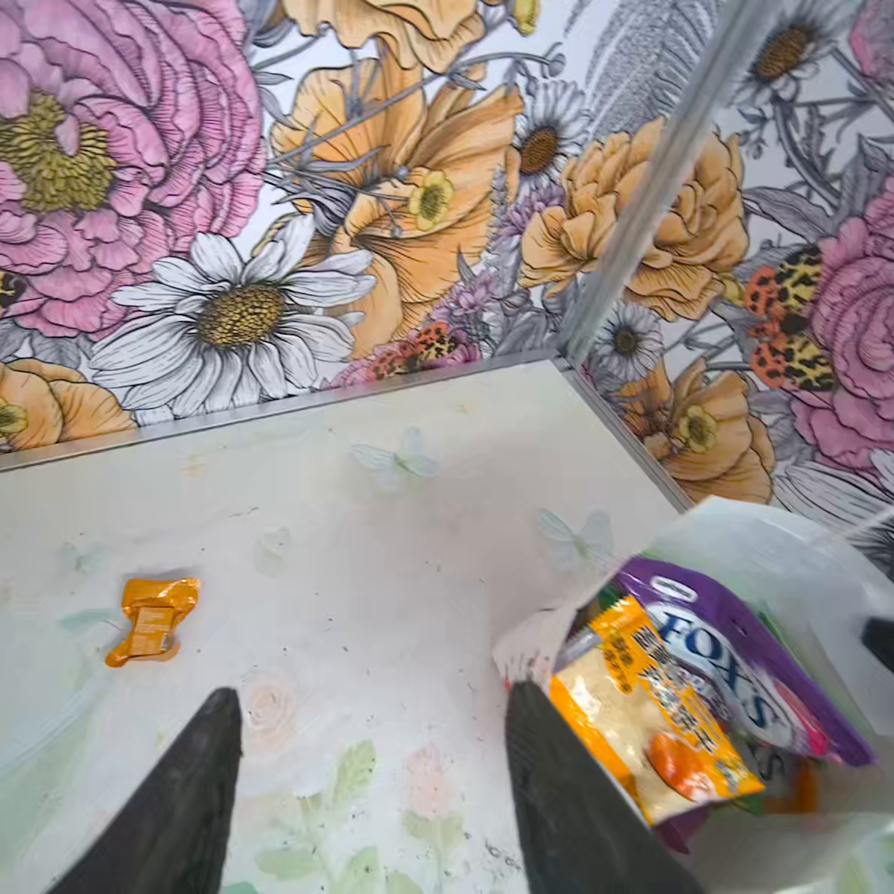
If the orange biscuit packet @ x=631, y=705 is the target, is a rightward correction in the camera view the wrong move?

no

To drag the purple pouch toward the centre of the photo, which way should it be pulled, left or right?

left

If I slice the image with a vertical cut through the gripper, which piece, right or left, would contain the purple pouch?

right

